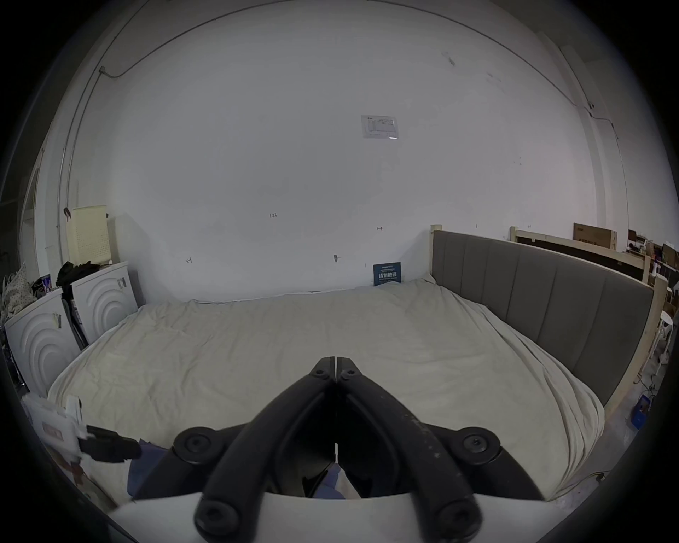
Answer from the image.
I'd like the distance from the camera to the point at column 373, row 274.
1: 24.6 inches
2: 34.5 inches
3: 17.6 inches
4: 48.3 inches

4

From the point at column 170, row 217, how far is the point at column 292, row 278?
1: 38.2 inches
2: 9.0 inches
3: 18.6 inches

1

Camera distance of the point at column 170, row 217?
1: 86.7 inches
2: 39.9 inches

2

